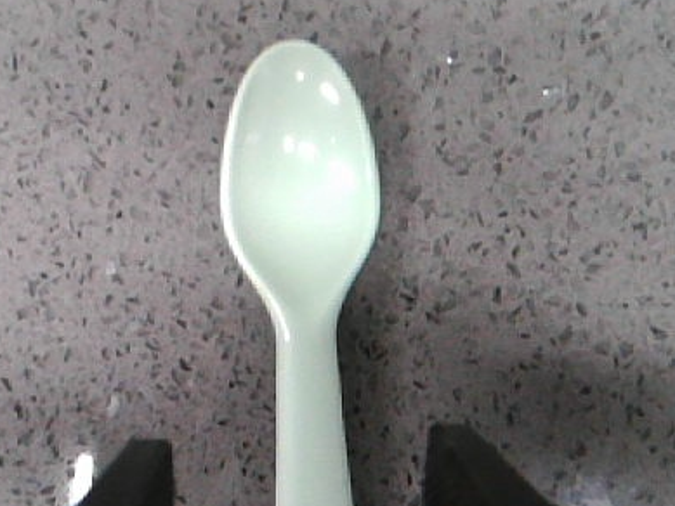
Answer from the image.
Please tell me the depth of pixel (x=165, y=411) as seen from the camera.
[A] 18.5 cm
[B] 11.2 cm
A
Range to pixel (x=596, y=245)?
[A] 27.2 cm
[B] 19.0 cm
B
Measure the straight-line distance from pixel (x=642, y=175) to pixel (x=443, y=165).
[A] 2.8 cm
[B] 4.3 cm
B
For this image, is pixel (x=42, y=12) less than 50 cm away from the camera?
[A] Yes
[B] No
A
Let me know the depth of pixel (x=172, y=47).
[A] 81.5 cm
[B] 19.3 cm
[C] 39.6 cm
B
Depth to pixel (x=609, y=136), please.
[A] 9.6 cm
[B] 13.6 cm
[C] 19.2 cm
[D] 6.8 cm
C
